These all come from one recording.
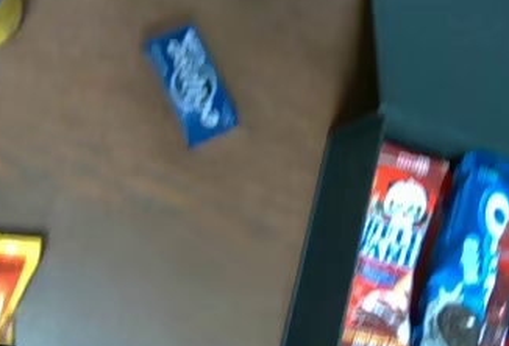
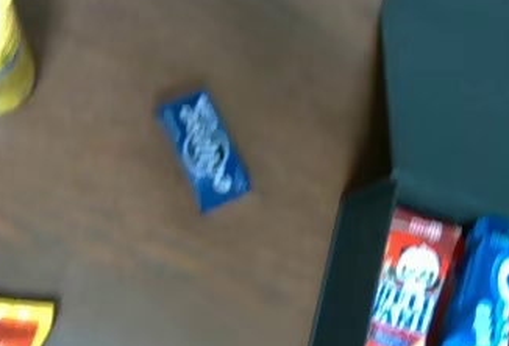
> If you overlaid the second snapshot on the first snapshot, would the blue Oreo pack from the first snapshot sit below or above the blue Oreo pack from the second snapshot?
above
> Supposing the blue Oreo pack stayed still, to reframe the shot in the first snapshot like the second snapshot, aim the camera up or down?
up
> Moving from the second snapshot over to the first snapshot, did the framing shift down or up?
down
